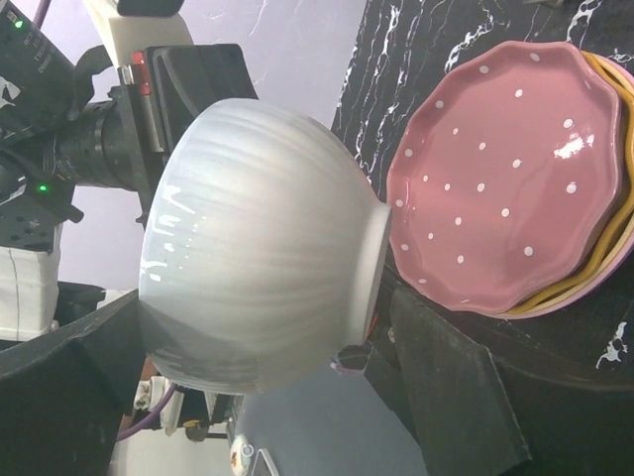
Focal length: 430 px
(1) Check: the point at (285, 59) nearer than 1500 mm to camera? Reply YES or NO.
Solution: YES
(2) Where along the depth axis is the point at (502, 374), counting from the camera in mm?
Solution: 79 mm
(3) Need depth of the point at (50, 262) from the camera. Measure in mm.
Solution: 339 mm
(4) Where along the depth axis is the point at (422, 341), counting from the camera in mm?
Solution: 119 mm
(5) Work out how far the point at (411, 19) is from the camera's viewpoint. Measure in mm.
Solution: 540 mm
